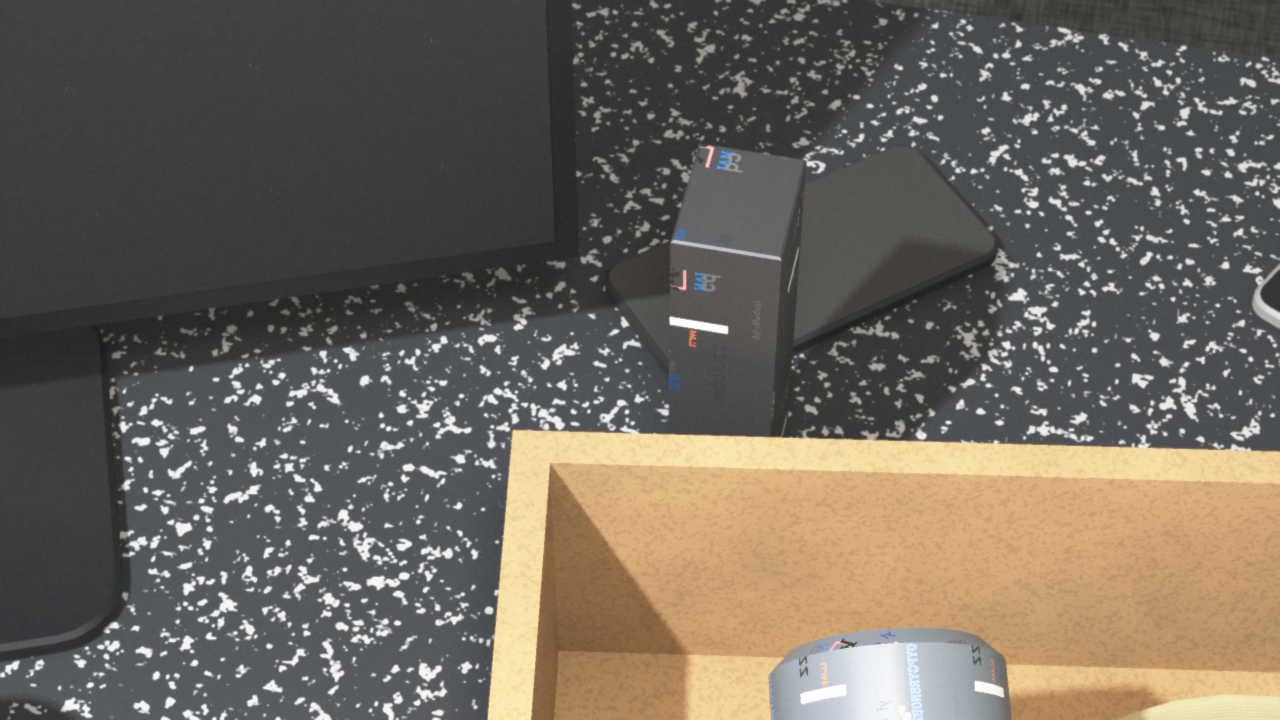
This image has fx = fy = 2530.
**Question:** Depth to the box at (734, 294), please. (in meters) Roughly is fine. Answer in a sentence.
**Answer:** The depth is 0.85 m.

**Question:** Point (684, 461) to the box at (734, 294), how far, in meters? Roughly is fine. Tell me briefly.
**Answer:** Just about 0.06 m.

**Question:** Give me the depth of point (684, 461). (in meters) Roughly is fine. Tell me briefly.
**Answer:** About 0.87 m from the camera.

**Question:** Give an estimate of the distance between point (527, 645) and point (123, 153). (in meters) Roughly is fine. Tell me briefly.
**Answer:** Estimated: 0.23 m.

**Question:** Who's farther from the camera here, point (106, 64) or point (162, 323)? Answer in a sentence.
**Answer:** I think point (162, 323).

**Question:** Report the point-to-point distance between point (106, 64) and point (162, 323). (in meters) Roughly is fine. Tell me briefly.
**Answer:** Best guess: 0.23 m.

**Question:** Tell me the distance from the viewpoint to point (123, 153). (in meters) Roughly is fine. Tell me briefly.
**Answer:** 0.88 m from the camera.

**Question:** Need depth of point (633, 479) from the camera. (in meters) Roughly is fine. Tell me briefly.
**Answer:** Roughly 0.87 m.

